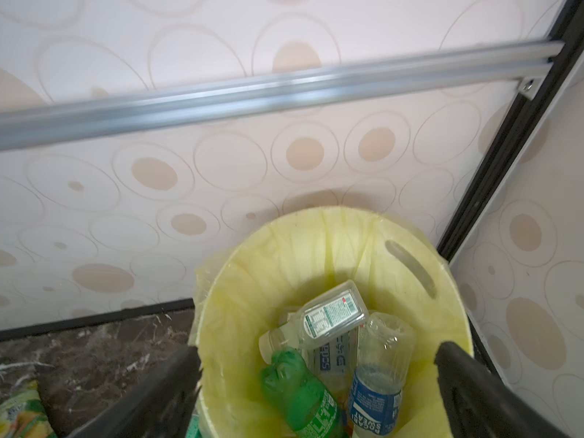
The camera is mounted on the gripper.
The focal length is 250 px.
Q: Relative to the gripper, is the blue label located at (373, 408) on the right?
a. No
b. Yes
A: b.
Q: Does the bin located at (319, 247) need to move down or up in the image so that it reaches the green Sprite bottle located at (293, 390)?
a. up
b. down
A: b.
Q: what move in the camera's directions, left/right, up/down and forward/back, gets the blue label located at (373, 408) to where the green Sprite bottle located at (293, 390) is?
a. right 0.09 m, up 0.01 m and forward 0.02 m
b. left 0.09 m, up 0.01 m and forward 0.02 m
A: b.
Q: Would 0.4 m of travel straight ahead put the fingertips further forward than the bin located at (319, 247)?
a. Yes
b. No
A: a.
